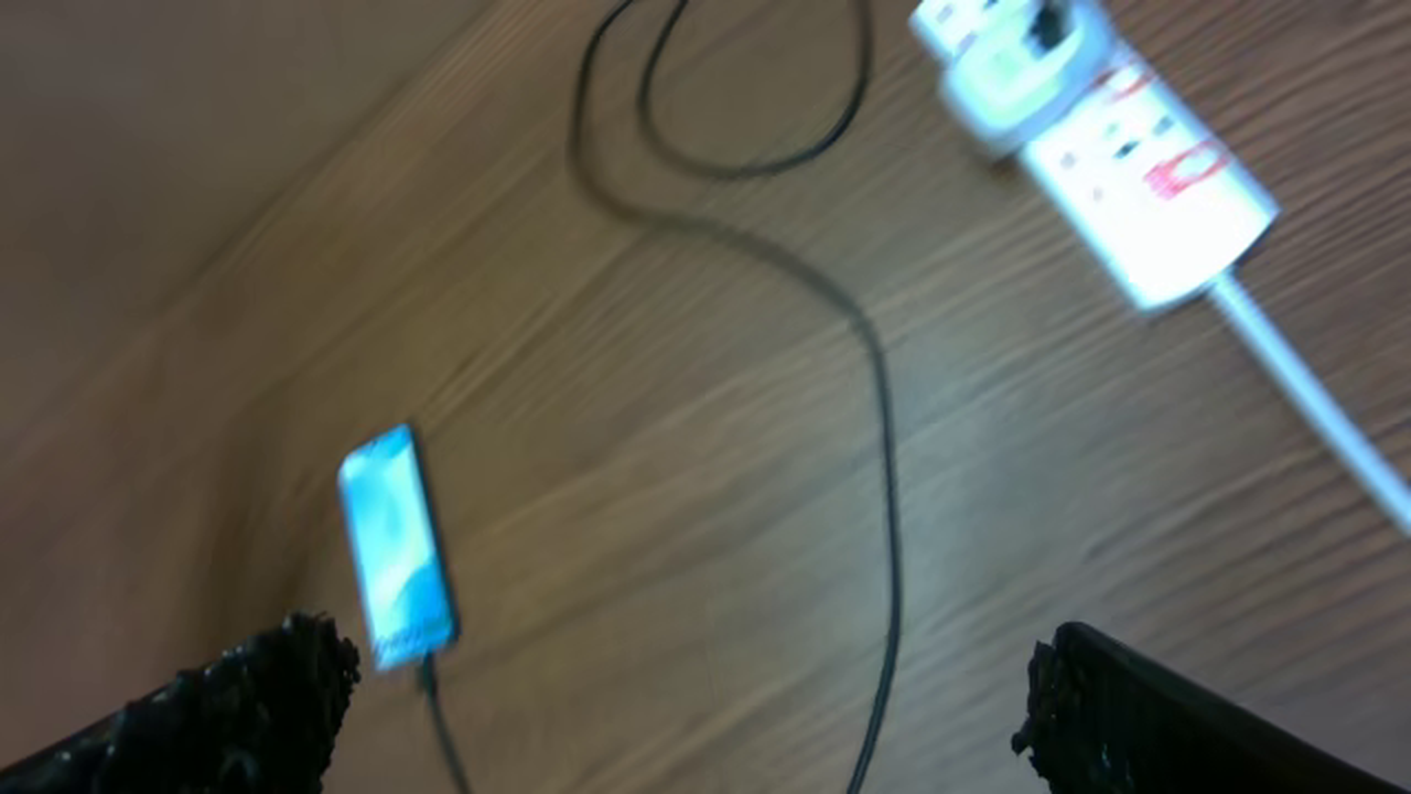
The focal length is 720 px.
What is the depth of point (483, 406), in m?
0.502
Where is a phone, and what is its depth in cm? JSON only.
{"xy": [408, 607], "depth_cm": 49.3}
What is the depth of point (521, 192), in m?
0.519
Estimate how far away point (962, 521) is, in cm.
35.9
